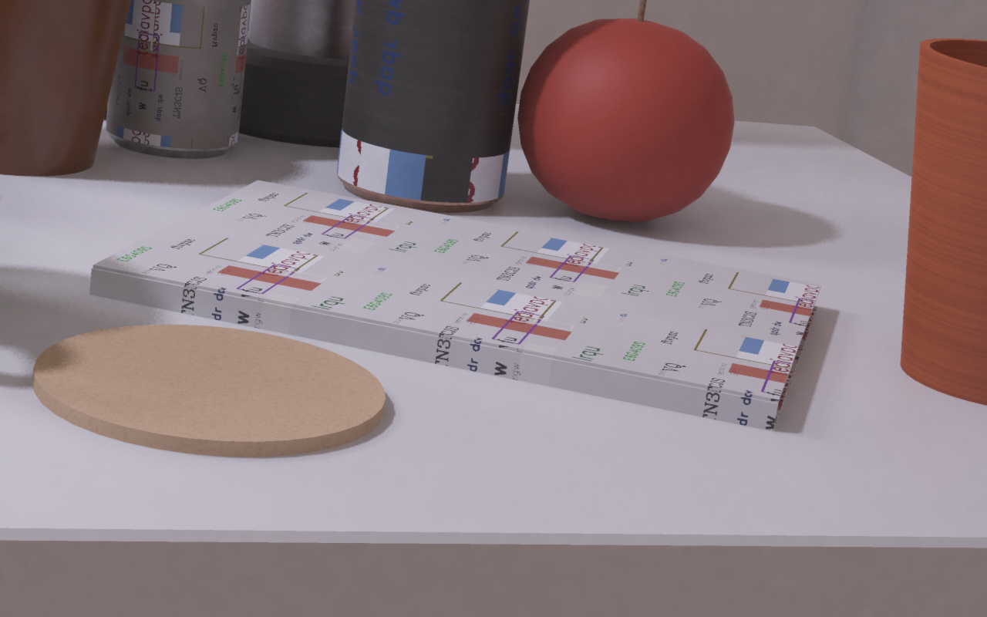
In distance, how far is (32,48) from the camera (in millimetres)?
712

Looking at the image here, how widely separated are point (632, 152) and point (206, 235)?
17.6 centimetres

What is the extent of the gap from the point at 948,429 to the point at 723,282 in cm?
11.7

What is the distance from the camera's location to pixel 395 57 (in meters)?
0.742

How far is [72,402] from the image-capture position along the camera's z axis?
49.9cm

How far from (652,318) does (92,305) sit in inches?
6.74

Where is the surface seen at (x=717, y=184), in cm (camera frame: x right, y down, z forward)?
(9.8, -5.4, 87.7)

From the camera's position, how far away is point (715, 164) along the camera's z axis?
765 millimetres

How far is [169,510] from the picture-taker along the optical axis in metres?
0.452

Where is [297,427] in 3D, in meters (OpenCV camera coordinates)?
(-0.049, 0.030, 0.503)

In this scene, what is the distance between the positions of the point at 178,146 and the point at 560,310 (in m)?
0.231

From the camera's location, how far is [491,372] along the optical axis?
57.7 cm

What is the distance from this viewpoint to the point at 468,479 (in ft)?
1.623

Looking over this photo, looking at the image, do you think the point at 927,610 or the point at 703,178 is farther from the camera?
the point at 703,178

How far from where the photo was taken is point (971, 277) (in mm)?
600

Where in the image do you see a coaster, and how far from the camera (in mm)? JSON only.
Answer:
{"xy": [208, 390], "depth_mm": 521}

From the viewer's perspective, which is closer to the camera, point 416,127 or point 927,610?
point 927,610

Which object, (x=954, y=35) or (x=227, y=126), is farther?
(x=954, y=35)
